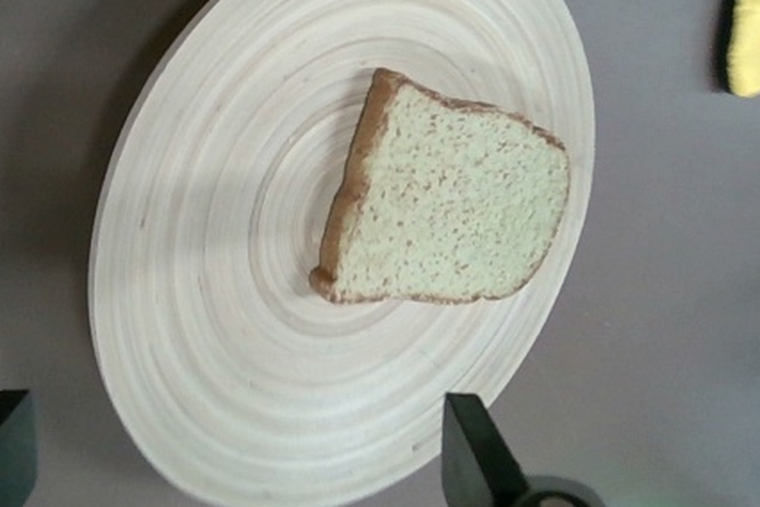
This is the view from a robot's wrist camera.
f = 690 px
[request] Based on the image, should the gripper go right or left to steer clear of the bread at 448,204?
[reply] left
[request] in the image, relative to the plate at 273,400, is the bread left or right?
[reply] right
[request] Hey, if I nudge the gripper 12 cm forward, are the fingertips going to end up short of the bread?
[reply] yep
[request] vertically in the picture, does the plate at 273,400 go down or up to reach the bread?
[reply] up
